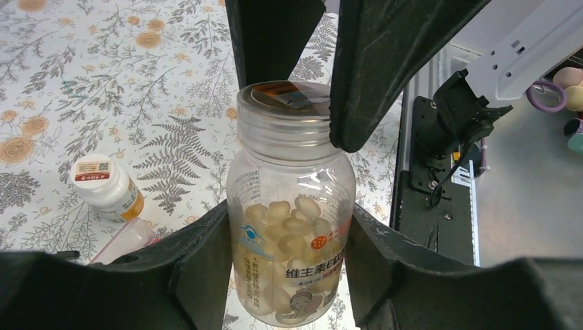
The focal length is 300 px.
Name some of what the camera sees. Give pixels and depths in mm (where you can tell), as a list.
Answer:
- clear yellowish pill bottle (291, 199)
- lid (289, 96): 98 mm

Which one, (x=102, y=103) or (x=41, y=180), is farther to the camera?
(x=102, y=103)

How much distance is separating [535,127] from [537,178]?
0.125 m

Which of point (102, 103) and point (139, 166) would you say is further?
point (102, 103)

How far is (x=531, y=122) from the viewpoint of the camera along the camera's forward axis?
0.599 m

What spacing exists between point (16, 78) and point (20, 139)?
110 millimetres

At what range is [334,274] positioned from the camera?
11.9cm

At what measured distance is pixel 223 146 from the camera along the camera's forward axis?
1.466 feet

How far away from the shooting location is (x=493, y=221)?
47.4cm

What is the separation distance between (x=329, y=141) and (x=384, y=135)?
0.449m

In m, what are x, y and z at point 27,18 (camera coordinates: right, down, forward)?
(-0.441, -0.248, 0.489)

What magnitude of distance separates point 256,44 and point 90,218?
374mm

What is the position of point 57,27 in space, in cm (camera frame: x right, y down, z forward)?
(-39.5, -23.6, 49.1)

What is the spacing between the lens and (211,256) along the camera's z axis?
0.321 feet

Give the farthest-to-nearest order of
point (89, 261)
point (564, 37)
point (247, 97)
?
1. point (89, 261)
2. point (564, 37)
3. point (247, 97)

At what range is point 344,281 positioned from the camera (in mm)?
390

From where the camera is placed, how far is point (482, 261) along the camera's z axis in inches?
17.22

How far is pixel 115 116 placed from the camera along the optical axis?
0.437 m
